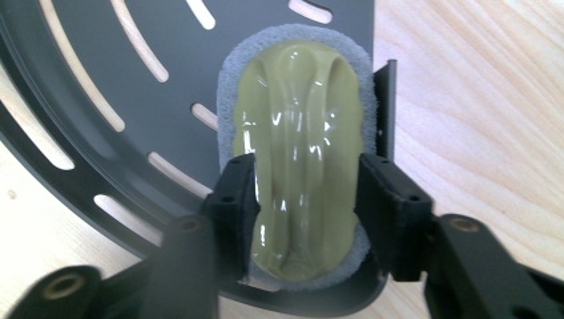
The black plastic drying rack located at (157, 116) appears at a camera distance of 6.8 in.
